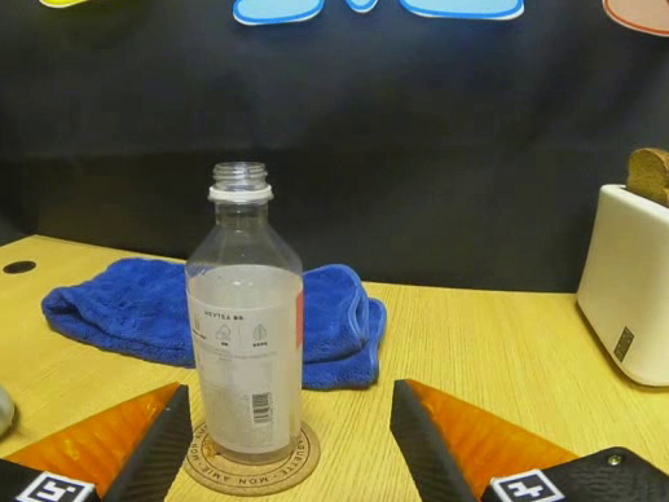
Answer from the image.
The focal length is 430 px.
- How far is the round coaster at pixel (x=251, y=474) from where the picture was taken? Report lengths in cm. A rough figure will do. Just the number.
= 22
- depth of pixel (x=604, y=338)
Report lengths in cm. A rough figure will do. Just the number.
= 34
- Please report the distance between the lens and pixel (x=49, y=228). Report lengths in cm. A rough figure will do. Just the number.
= 68
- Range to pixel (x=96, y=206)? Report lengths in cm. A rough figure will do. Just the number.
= 63
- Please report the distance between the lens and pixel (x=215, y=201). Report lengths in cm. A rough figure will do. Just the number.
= 19
